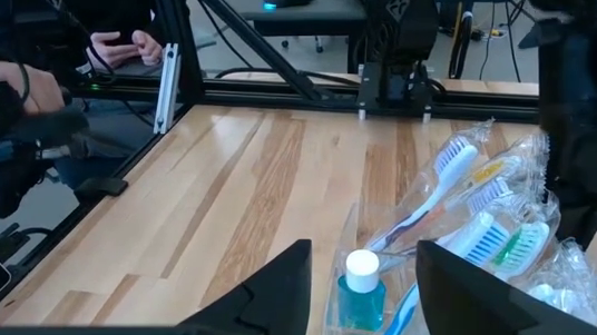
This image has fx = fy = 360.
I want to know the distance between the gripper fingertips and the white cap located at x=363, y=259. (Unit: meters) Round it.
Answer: My estimate: 0.14 meters.
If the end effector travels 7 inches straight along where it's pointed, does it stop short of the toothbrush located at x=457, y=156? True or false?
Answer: false
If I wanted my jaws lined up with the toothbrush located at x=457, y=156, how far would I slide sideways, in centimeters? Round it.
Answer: 6 centimeters right to line up with the toothbrush located at x=457, y=156.
